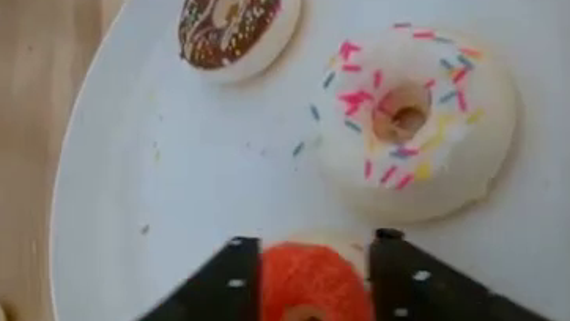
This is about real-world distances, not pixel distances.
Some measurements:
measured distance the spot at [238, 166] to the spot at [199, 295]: 10 centimetres
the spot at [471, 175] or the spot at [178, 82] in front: the spot at [471, 175]
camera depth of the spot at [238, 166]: 17 centimetres
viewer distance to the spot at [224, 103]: 18 centimetres
